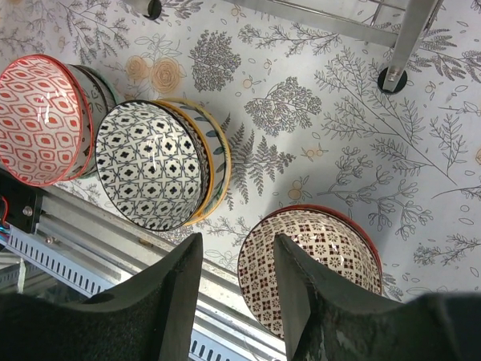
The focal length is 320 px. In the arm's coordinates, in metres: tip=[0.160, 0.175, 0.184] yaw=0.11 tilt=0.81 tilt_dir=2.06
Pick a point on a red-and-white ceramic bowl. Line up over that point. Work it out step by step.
Red-and-white ceramic bowl: pixel (36, 119)
Spot straight below the gripper: (303, 192)
Error right in the picture ≈ -0.273 m
Error up in the picture ≈ 0.075 m
Picture right, in the arm's axes = (cos(yaw), sin(yaw)) = (cos(0.11), sin(0.11)) = (0.994, 0.110)
Picture up, in the arm's axes = (-sin(yaw), cos(yaw)) = (-0.110, 0.994)
Move = error right * picture right + error up * picture up = -0.273 * (0.994, 0.110) + 0.075 * (-0.110, 0.994) = (-0.280, 0.045) m
New position = tip + move = (0.160, 0.175) + (-0.280, 0.045) = (-0.120, 0.220) m
Distance to move = sqrt((-0.280)^2 + 0.045^2) = 0.284 m
Lined up before the move (within 0.02 m)? 0.284 >= 0.02, so no
